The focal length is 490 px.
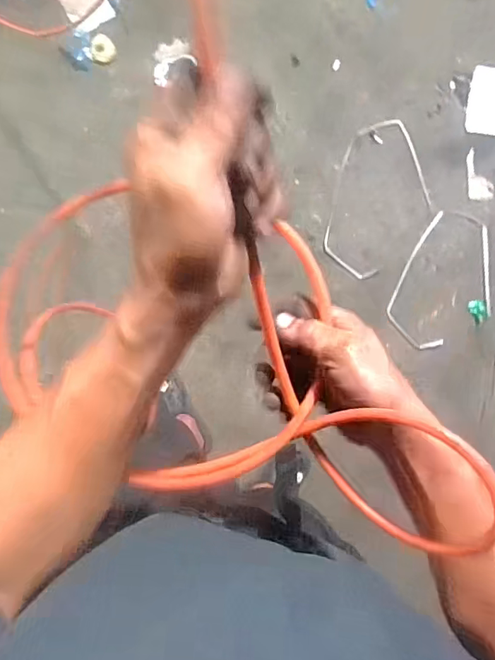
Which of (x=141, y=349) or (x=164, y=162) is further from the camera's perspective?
(x=141, y=349)

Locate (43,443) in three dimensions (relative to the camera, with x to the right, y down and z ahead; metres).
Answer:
(-0.110, 0.062, 0.256)

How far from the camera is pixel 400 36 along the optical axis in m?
1.387

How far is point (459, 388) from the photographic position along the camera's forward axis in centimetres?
130.9

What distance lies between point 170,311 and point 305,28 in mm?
1585

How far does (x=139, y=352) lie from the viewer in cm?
25.0

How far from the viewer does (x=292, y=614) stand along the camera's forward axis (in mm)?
311

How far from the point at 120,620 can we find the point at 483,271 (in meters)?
1.292

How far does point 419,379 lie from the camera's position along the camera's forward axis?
1332 mm

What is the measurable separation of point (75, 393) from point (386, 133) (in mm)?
1314

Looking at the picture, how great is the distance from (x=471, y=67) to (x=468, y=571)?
4.542ft

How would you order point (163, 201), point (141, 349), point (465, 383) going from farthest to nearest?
point (465, 383)
point (141, 349)
point (163, 201)

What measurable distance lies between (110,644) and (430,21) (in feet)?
5.146

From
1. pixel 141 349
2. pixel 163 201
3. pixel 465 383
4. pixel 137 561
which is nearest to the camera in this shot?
pixel 163 201

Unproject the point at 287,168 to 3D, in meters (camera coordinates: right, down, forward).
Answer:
(0.105, -0.428, 1.337)

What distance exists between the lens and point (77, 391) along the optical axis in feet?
0.838

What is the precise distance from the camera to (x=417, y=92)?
1.370m

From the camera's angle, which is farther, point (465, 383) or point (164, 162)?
point (465, 383)

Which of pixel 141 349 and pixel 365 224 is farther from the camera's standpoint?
pixel 365 224

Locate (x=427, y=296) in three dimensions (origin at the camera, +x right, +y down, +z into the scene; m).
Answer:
(0.481, -0.086, 1.327)

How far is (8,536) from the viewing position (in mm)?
245

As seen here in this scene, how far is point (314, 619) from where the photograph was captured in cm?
31.0

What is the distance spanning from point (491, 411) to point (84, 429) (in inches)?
50.02
